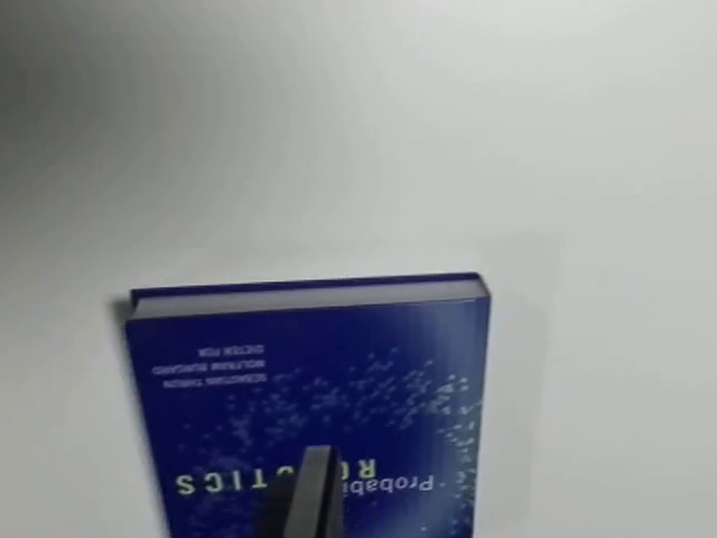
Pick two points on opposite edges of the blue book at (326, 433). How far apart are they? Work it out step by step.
Real span ≈ 20.4 cm
Edges: (149, 442), (478, 426)
Apparent span = √((478 - 149)² + (442 - 426)²) = 329 px
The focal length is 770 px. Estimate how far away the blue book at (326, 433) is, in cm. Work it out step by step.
Depth = focal length × real span / apparent span = 770 × 20.4 / 329 = 47.7 cm
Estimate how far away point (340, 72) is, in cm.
39.8
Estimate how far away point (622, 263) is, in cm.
48.4
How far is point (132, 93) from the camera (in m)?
0.39
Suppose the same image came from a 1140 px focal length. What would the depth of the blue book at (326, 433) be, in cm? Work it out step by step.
Depth = focal length × real span / apparent span = 1140 × 20.4 / 329 = 70.7 cm
